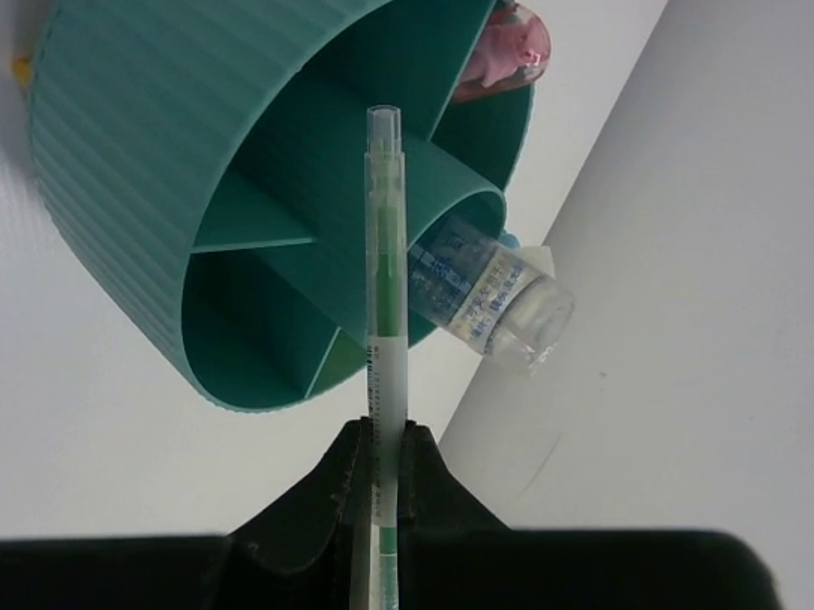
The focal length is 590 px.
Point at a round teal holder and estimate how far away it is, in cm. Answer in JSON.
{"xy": [198, 131], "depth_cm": 11.9}
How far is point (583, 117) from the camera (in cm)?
50.1
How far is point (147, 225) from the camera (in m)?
0.130
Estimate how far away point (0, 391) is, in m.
0.228
